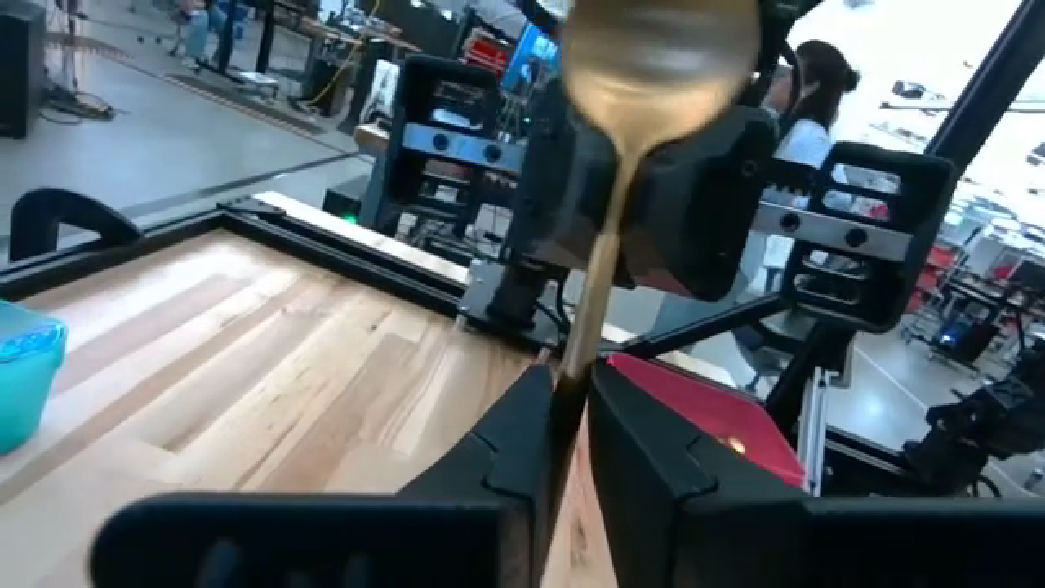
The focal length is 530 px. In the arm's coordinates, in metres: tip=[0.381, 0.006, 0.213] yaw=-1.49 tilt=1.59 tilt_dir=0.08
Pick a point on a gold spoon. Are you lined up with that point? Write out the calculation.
Gold spoon: pixel (658, 54)
Spot straight below the gripper: (574, 390)
Offset right in the picture: about -0.008 m, after correcting for the viewing angle (in raw pixels, the point is right of the landing spot)
Offset up in the picture: about 0.018 m
Picture right, in the arm's axes = (cos(yaw), sin(yaw)) = (cos(-1.49), sin(-1.49)) = (0.081, -0.997)
Picture up, in the arm's axes = (-sin(yaw), cos(yaw)) = (0.997, 0.081)
Move = offset right * picture right + offset up * picture up = -0.008 * (0.081, -0.997) + 0.018 * (0.997, 0.081) = (0.017, 0.009) m
Goal = tip + move = (0.381, 0.006) + (0.017, 0.009) = (0.398, 0.015) m
Length of the move = sqrt(0.017^2 + 0.009^2) = 0.019 m
Lined up (within 0.02 m)? 0.019 < 0.02, so yes
